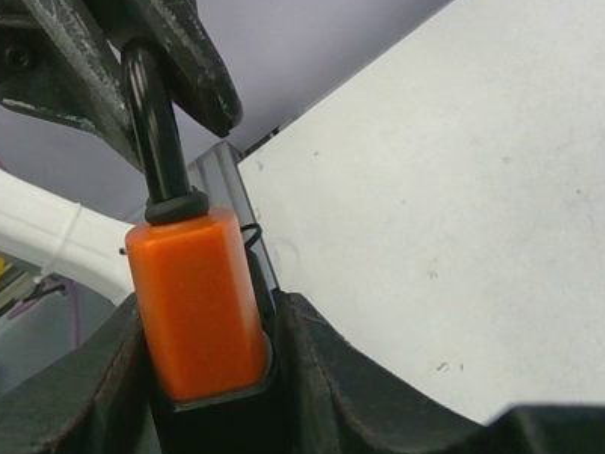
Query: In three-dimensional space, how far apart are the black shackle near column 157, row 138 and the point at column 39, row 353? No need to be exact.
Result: Around 806 millimeters.
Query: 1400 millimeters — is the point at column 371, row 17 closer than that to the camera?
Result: yes
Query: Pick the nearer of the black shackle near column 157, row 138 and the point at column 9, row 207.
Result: The black shackle near column 157, row 138 is nearer the lens.
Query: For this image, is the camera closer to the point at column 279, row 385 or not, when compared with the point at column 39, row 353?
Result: yes
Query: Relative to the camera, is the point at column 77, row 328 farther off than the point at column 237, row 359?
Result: yes
